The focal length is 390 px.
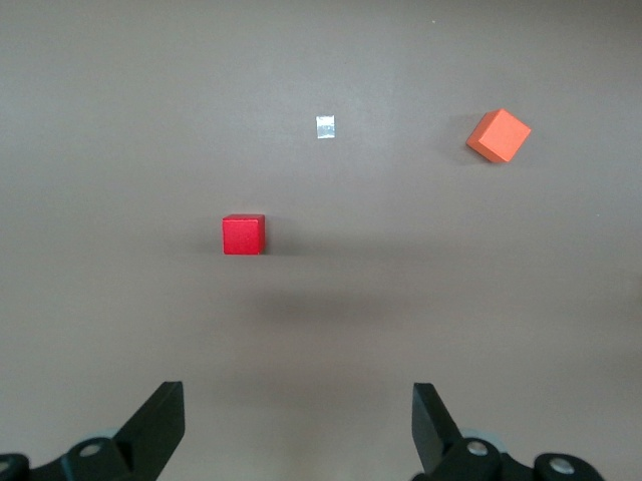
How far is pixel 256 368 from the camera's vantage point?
608mm

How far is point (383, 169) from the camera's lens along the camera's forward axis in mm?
546

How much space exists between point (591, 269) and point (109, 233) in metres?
0.71

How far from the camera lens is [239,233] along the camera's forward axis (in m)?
0.51

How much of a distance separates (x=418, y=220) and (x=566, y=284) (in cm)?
24.5

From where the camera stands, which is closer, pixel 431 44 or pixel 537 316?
pixel 431 44

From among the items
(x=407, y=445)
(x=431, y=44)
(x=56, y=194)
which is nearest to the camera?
(x=431, y=44)

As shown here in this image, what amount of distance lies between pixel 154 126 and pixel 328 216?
27.2 centimetres

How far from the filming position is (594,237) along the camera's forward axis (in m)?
0.56

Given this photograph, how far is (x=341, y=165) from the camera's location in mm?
546

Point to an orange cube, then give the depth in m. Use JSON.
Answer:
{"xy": [499, 135], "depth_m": 0.490}

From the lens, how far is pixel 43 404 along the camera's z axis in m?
0.62

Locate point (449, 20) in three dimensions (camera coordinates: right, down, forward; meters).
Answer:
(0.165, -0.296, 0.507)

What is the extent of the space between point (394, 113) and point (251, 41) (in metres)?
0.21

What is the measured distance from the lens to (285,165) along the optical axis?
0.55 m

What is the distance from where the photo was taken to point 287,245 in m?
0.57

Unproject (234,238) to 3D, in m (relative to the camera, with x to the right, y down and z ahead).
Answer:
(-0.119, -0.008, 0.515)

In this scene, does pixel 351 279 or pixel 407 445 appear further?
pixel 407 445
